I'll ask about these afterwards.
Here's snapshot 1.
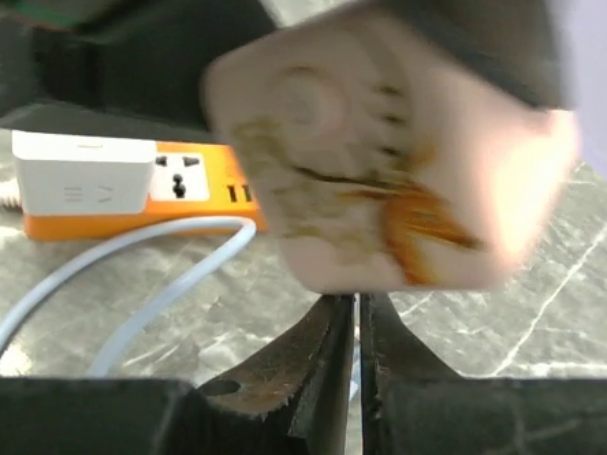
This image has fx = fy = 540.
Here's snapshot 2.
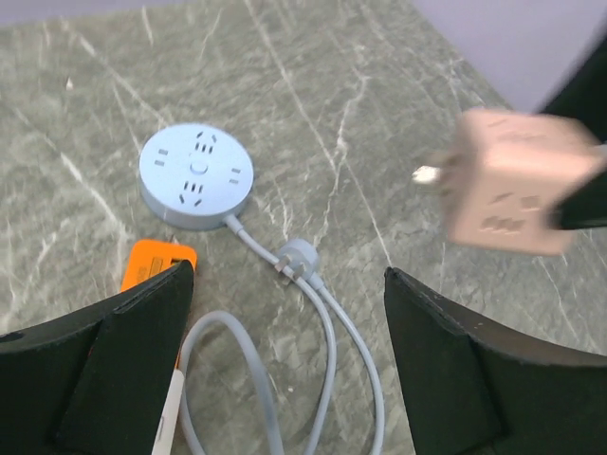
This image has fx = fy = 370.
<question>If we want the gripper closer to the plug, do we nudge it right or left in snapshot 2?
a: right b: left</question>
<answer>a: right</answer>
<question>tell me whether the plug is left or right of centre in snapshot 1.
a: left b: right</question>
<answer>a: left</answer>
